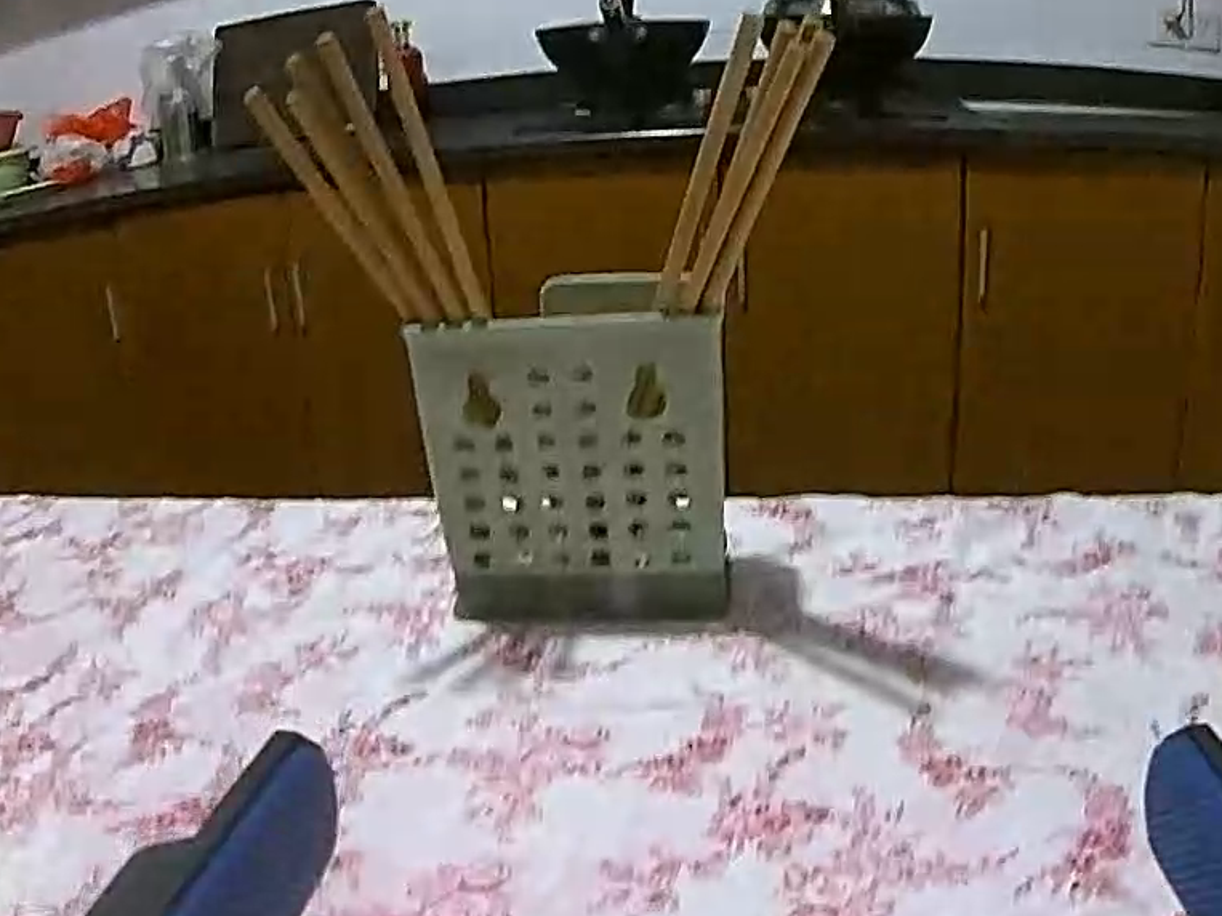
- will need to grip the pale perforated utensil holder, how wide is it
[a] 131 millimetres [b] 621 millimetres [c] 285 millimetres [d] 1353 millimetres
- a
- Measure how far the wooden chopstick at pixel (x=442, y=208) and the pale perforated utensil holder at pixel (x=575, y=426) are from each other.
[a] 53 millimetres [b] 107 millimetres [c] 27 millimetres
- b
